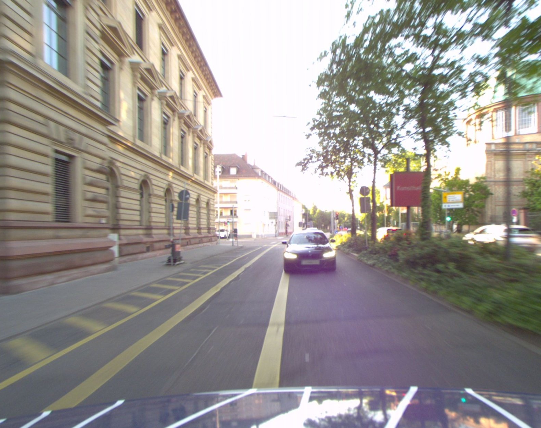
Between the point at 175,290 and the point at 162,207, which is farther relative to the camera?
the point at 162,207

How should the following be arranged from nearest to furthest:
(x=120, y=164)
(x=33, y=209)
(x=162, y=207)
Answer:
(x=33, y=209) → (x=120, y=164) → (x=162, y=207)

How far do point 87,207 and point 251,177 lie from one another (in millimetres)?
48355

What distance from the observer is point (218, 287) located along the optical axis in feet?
31.3

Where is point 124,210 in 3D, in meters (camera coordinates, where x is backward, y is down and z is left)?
(-15.67, -0.12, 6.69)

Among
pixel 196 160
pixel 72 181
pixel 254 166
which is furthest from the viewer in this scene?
pixel 254 166

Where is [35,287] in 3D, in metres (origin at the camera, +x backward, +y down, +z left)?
(-8.90, 1.96, 6.03)

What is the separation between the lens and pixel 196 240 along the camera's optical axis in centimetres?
2653

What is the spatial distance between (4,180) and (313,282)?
8298 mm

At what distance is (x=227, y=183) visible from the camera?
6051cm

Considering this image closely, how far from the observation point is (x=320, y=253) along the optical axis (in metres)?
11.0

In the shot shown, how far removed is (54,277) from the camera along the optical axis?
973 cm

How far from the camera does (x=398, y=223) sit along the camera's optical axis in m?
57.6

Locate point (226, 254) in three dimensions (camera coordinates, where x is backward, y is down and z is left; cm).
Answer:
(-2395, 305, 313)

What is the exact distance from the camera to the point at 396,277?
28.6 ft

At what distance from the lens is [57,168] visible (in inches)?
436

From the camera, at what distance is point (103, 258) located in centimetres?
1198

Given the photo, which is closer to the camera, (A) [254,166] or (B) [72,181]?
(B) [72,181]

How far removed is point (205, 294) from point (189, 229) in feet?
56.9

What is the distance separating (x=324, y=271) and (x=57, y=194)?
357 inches

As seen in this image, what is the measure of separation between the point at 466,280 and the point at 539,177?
116ft

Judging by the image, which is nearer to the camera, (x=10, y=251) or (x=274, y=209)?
(x=10, y=251)

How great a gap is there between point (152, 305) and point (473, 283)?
7193 millimetres
